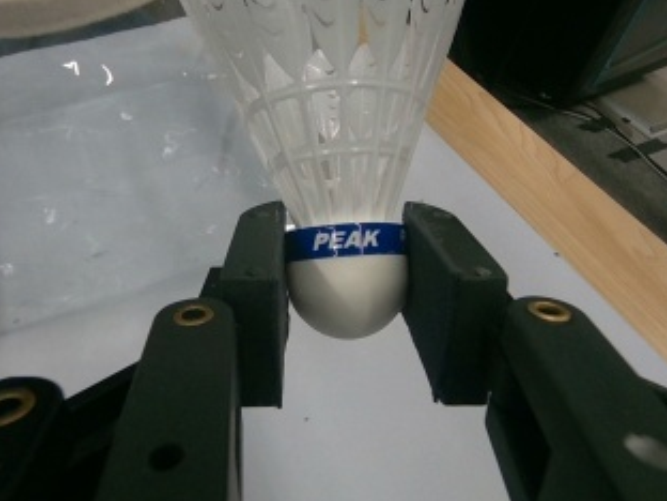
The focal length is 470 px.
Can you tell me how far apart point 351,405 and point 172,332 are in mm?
203

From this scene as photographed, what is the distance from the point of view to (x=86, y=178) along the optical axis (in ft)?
1.114

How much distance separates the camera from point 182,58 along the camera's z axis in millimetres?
428

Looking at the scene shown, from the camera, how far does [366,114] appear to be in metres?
0.087

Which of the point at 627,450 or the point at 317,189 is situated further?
the point at 317,189

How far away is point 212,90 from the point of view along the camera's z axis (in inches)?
16.01

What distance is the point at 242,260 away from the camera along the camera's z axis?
81 millimetres

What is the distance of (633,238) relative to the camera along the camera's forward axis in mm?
361

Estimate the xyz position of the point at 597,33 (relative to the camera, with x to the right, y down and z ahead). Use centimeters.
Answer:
(71.7, -59.1, 129.3)

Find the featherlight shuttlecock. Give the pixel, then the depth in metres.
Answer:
[340,157], 0.090 metres

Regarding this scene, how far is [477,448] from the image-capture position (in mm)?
243

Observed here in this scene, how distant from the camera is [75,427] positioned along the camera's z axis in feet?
0.200

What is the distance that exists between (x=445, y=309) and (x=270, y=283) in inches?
1.17

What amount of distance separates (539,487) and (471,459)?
0.195 m

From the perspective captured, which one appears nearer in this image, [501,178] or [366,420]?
[366,420]

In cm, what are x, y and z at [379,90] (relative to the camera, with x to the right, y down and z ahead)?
(0.8, -2.9, 8.6)

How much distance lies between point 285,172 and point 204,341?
0.042m
